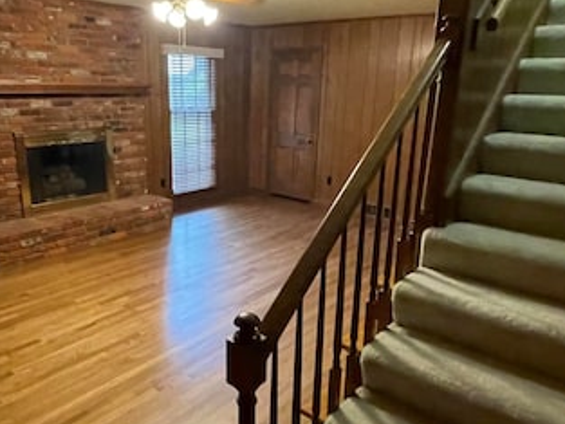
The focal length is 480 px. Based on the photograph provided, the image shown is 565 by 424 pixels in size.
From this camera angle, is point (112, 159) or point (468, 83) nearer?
point (468, 83)

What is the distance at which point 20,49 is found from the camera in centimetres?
426

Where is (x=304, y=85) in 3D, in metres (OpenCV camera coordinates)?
(0.25, -1.69, 6.50)

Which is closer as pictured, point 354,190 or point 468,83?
point 354,190

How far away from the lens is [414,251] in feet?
6.78

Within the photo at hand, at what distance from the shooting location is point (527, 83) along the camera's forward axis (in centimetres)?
242

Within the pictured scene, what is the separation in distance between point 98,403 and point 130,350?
0.50 metres

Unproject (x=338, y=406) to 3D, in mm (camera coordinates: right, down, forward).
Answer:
(191, 706, 1748)

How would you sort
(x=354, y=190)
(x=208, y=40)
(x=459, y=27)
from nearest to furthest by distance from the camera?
(x=354, y=190) < (x=459, y=27) < (x=208, y=40)

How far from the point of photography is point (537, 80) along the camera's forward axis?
2412 mm

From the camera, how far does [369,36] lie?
586 centimetres

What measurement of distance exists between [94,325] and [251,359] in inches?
89.9

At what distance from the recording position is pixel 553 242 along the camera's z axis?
1.85 meters

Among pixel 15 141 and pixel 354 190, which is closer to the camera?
pixel 354 190

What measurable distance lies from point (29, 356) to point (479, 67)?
2830 mm

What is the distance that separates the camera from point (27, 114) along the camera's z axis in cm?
439

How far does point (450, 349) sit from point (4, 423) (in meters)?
2.06

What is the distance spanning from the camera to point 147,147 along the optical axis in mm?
5578

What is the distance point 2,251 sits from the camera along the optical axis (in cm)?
391

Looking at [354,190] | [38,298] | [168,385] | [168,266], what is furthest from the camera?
[168,266]

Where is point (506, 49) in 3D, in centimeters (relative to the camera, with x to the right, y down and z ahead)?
(102, -75, 232)

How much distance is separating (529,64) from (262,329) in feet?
6.42

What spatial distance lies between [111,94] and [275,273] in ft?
8.80
